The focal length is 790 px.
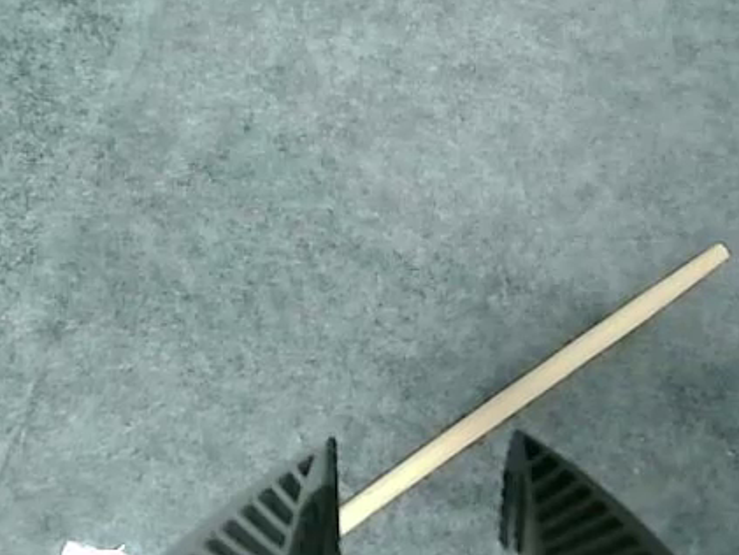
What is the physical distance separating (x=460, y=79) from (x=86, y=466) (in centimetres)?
13.0

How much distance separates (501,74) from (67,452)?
139 mm

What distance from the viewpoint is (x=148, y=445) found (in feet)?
0.619

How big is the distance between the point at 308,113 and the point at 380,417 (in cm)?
7.6

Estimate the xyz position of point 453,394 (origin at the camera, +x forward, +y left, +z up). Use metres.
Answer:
(0.186, -0.020, -0.028)

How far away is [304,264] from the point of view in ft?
0.634

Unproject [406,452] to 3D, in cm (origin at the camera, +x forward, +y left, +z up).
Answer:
(18.4, -0.9, -4.1)

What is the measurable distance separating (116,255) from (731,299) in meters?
0.148

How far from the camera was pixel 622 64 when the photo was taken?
0.196 metres

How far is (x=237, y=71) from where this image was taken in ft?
0.664

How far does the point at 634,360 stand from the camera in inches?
7.26

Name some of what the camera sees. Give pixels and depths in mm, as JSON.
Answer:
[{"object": "single stick", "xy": [581, 352], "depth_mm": 184}]

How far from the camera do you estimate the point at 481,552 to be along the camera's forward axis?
0.589ft

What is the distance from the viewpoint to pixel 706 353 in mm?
184

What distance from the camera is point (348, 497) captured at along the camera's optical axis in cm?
18.4
